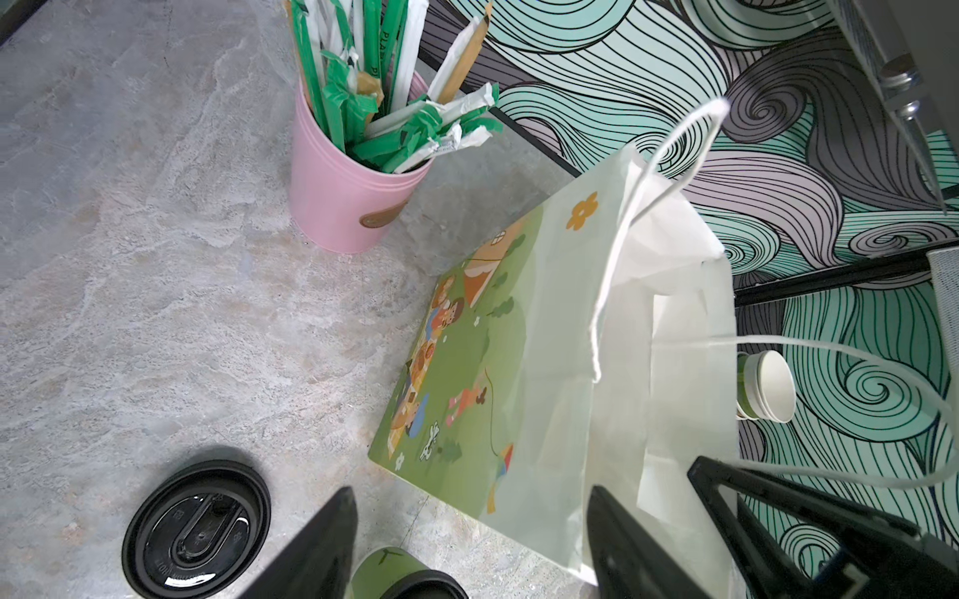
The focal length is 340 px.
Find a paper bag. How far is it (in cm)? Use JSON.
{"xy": [504, 431], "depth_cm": 17.2}
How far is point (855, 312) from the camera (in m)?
0.661
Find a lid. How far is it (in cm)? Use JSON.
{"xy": [198, 529], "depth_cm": 24.8}
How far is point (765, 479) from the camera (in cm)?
17.6
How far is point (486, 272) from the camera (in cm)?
27.5
